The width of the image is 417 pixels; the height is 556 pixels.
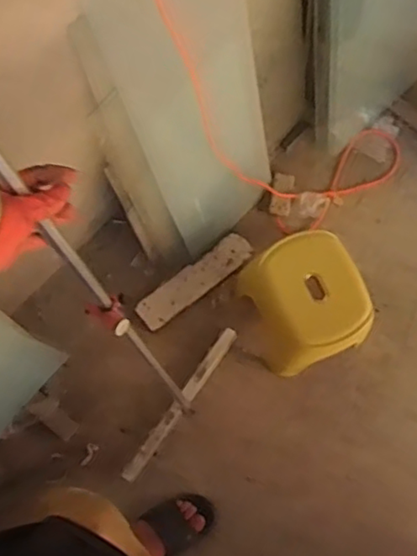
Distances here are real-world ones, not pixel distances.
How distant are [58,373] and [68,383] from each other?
0.037m

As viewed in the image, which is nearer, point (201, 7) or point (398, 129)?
point (201, 7)

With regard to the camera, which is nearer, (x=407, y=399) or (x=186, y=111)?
(x=186, y=111)

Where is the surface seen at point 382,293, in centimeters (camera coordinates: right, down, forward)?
(45.6, 4.2, 166.7)

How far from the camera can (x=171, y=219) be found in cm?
149.9

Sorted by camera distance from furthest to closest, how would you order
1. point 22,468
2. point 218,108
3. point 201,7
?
point 22,468 > point 218,108 > point 201,7

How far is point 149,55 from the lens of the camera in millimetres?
1058

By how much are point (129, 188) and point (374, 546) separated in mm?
1014

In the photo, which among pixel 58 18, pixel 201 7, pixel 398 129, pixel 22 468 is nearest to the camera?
pixel 58 18

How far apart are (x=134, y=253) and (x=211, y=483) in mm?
621

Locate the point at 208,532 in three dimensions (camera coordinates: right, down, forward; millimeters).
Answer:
(-1, 617, 1519)

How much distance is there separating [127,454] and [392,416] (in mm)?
659

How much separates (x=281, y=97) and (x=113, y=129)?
0.596m

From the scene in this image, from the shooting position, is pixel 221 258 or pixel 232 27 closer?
pixel 232 27

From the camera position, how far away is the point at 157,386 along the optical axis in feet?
5.037

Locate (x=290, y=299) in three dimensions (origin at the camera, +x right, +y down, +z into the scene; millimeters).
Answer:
(186, 50, 1434)

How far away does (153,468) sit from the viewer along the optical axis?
5.119ft

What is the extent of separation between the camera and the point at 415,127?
5.685ft

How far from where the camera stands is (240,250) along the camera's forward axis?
165.8cm

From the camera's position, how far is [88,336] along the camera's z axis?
5.140 feet

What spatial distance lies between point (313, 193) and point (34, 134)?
33.50 inches

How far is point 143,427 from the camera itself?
1.527 m

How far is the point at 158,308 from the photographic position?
63.36 inches
